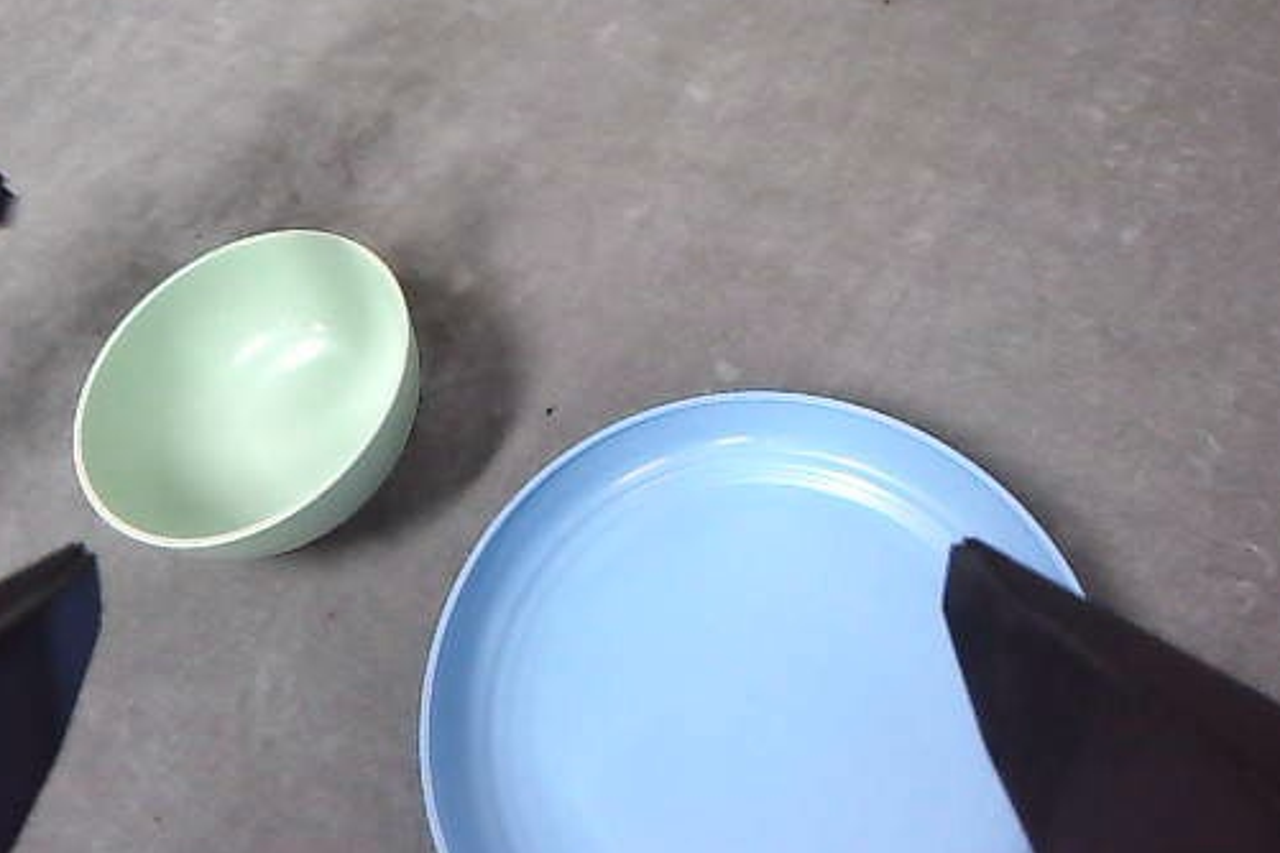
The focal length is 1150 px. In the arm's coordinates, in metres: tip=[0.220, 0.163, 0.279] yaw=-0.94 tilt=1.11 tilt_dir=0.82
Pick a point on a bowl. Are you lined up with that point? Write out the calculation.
Bowl: at (251, 392)
Where the gripper would land, going straight down: below the picture
Gap right in the picture ~ -0.203 m
Gap up in the picture ~ 0.226 m
Picture right, in the arm's axes = (cos(yaw), sin(yaw)) = (cos(-0.94), sin(-0.94)) = (0.590, -0.808)
Picture up, in the arm's axes = (-sin(yaw), cos(yaw)) = (0.808, 0.590)
Move = gap right * picture right + gap up * picture up = -0.203 * (0.590, -0.808) + 0.226 * (0.808, 0.590) = (0.063, 0.297) m
Goal = tip + move = (0.220, 0.163) + (0.063, 0.297) = (0.283, 0.460) m
Distance to move = sqrt(0.063**2 + 0.297**2) = 0.304 m
Lined up (within 0.02 m)? 0.304 >= 0.02, so no
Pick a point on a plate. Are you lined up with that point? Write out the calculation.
Plate: at (757, 675)
Where the gripper would land, going straight down: below the picture
Gap right in the picture ~ -0.011 m
Gap up in the picture ~ 0.088 m
Picture right, in the arm's axes = (cos(yaw), sin(yaw)) = (cos(-0.94), sin(-0.94)) = (0.590, -0.808)
Picture up, in the arm's axes = (-sin(yaw), cos(yaw)) = (0.808, 0.590)
Move = gap right * picture right + gap up * picture up = -0.011 * (0.590, -0.808) + 0.088 * (0.808, 0.590) = (0.065, 0.061) m
Goal = tip + move = (0.220, 0.163) + (0.065, 0.061) = (0.285, 0.224) m
Distance to move = sqrt(0.065**2 + 0.061**2) = 0.089 m
Lined up (within 0.02 m)? 0.089 >= 0.02, so no
